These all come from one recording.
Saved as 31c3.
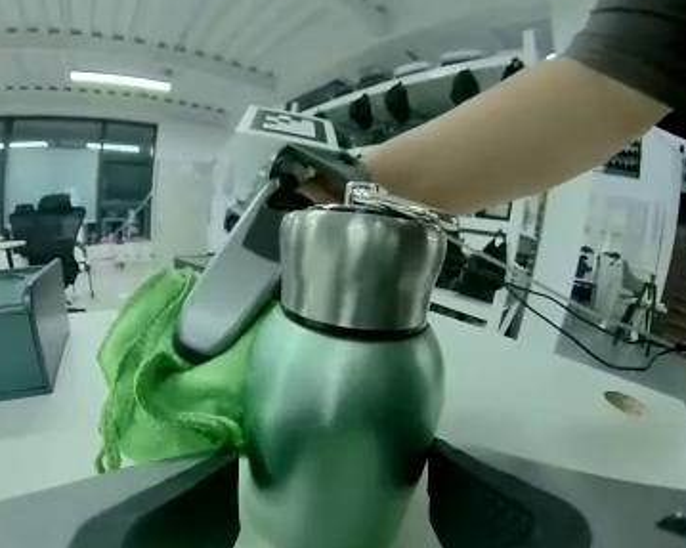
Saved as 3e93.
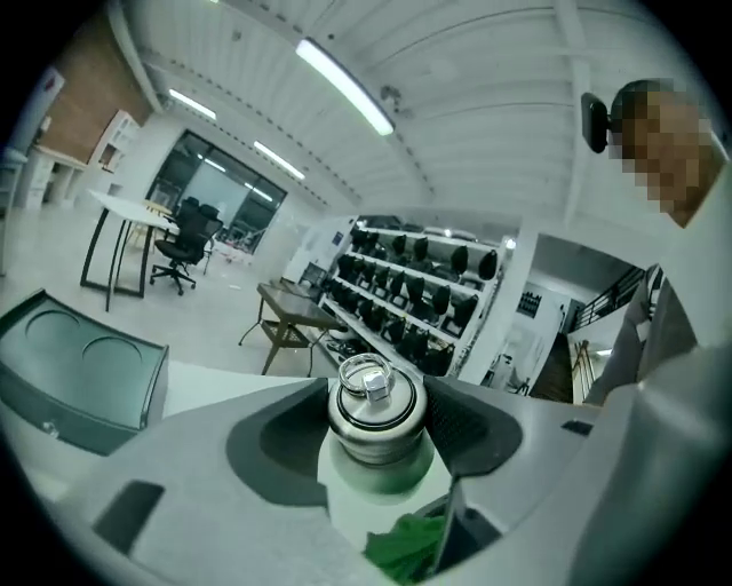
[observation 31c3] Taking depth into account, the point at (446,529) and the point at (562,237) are 6.2 feet apart.
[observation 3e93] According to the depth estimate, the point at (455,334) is 4.7 feet from the camera.
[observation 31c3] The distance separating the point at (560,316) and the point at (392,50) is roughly 8.7 feet.
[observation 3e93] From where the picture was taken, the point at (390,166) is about 7.7 feet away.
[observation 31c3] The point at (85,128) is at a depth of 11.0 feet.
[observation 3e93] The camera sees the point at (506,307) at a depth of 5.0 feet.
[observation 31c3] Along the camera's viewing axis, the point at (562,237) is 4.8 feet out.
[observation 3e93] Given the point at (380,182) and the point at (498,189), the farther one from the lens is the point at (380,182).
